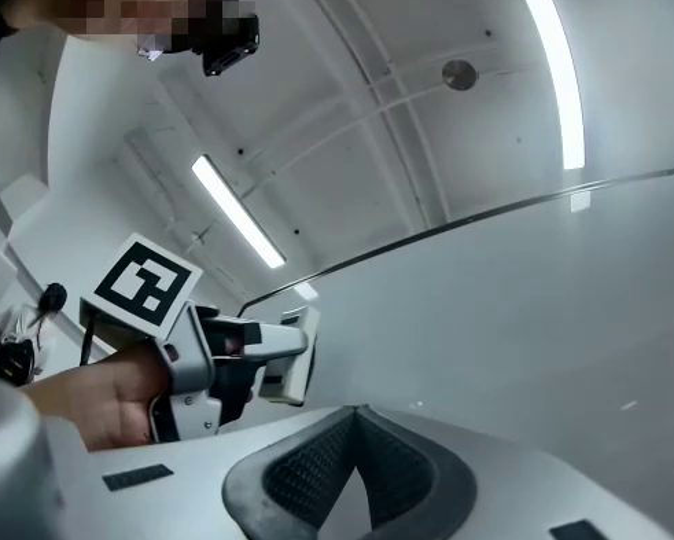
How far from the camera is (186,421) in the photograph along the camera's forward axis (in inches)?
4.28

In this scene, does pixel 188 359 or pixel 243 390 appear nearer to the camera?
pixel 188 359

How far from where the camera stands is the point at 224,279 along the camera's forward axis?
9.514 feet

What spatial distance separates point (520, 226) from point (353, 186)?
2.144 meters

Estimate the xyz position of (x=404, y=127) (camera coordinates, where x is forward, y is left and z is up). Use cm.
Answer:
(164.8, -55.9, 129.7)

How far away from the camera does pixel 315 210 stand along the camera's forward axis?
8.083 feet

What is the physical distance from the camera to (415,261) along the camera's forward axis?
1.058 feet

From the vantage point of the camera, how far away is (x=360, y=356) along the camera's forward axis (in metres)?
0.240

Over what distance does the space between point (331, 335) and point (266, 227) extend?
2.555 metres

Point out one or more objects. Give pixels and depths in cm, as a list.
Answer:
- eraser (294, 363): 20.4 cm

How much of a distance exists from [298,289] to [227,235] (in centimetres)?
276.1

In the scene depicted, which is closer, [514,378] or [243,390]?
[514,378]

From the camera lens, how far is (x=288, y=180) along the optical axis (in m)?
2.270

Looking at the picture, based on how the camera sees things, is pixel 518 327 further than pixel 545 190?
No

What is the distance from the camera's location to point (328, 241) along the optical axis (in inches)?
106.32

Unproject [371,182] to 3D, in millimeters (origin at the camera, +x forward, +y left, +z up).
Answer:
(2144, -347, 942)

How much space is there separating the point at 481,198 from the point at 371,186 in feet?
4.104

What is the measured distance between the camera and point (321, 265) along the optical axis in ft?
9.686
